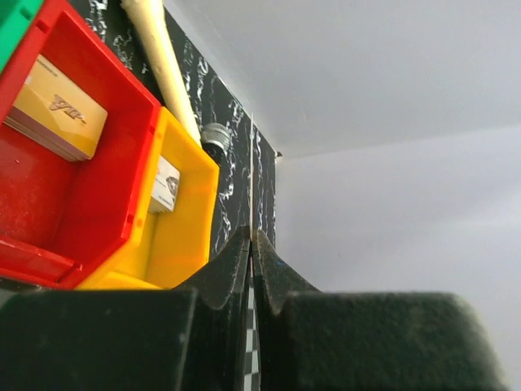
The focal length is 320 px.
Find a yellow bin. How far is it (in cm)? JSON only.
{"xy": [167, 248], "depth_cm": 37.3}
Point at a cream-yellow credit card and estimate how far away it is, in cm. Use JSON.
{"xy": [53, 109], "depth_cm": 25.6}
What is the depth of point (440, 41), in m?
0.543
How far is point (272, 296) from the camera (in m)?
0.073
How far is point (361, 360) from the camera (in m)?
0.030
